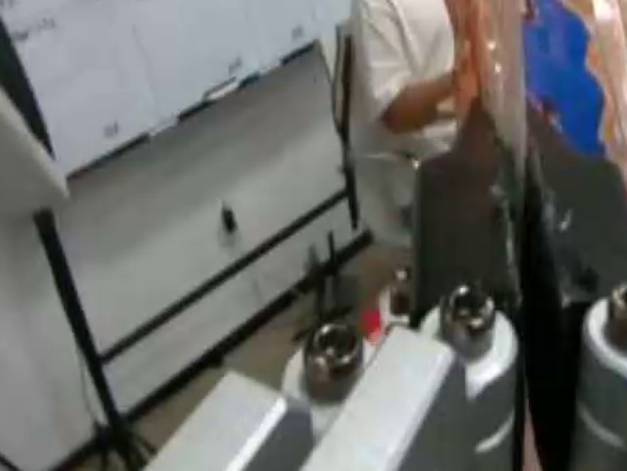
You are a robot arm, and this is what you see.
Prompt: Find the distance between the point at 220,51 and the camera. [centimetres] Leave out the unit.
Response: 284.0

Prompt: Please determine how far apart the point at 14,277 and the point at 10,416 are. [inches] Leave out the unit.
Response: 15.3

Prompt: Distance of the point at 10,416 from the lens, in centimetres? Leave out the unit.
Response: 277.7

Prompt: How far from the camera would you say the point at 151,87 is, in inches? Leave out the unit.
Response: 106.8

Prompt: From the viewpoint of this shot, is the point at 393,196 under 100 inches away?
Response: Yes.

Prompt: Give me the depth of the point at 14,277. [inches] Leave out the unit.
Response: 107.1

